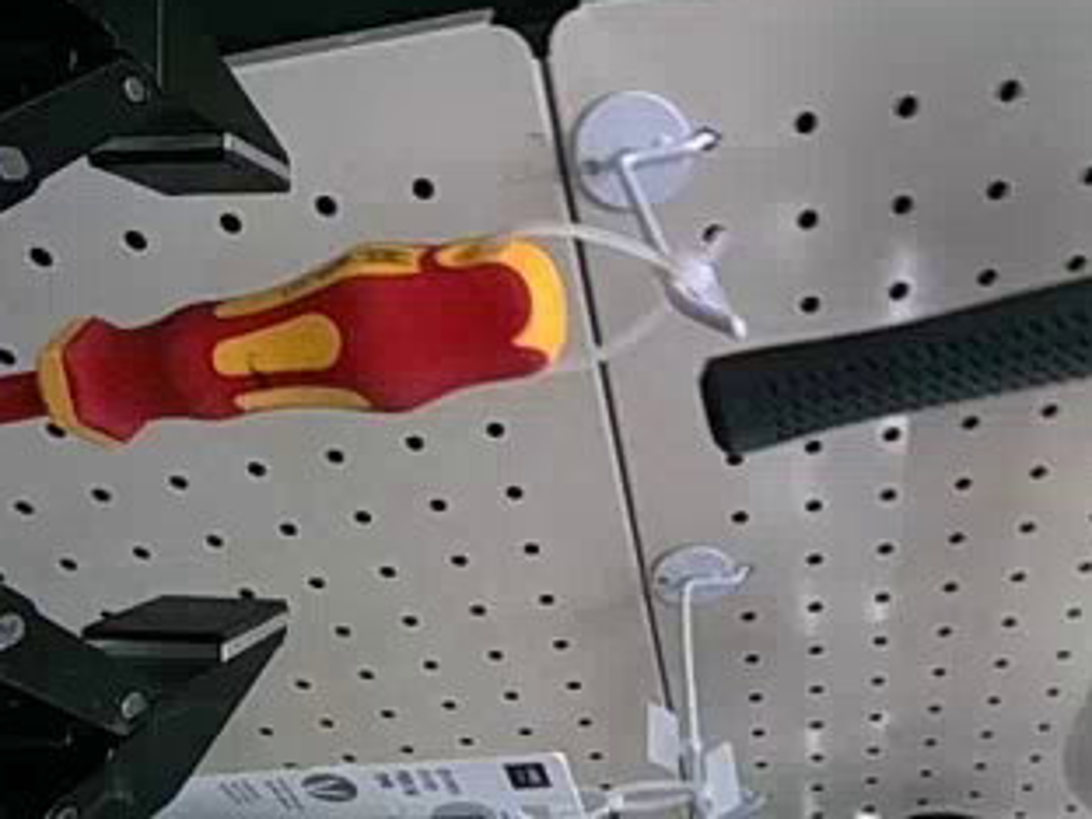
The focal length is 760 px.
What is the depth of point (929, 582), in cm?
32.3
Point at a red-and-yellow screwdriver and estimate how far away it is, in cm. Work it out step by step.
Position in the image: (390, 344)
Endpoints: (41, 363), (563, 310)
Apparent size = sqrt((563 - 41)**2 + (363 - 310)**2) = 525 px
Real size ~ 9.8 cm
Distance from the camera = focal length * real size / apparent size = 760 * 9.8 / 525 = 14.2 cm
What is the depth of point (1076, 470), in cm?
29.4
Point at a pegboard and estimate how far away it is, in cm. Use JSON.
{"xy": [859, 558], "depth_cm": 31.2}
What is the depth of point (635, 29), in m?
0.201
